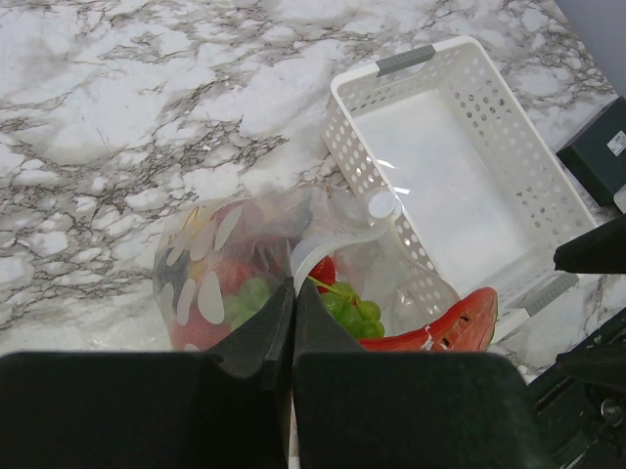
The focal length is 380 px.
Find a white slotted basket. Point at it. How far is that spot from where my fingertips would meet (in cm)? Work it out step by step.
Where the fingertips would meet: pixel (298, 287), depth: about 14.9 cm
White slotted basket: pixel (424, 122), depth: about 49.7 cm
Ahead = object depth - fingertip depth = 49.7 - 14.9 = 34.8 cm
Right of the fingertips: about 14.8 cm
Down from the fingertips: about -17.1 cm
Total distance = sqrt(ahead^2 + right^2 + down^2) = sqrt(34.8^2 + 14.8^2 + (-17.1)^2) = 41.5 cm
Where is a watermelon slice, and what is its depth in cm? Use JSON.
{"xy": [464, 329], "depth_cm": 22.9}
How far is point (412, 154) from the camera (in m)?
0.480
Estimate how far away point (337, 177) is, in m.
0.445
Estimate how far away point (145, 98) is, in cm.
41.2
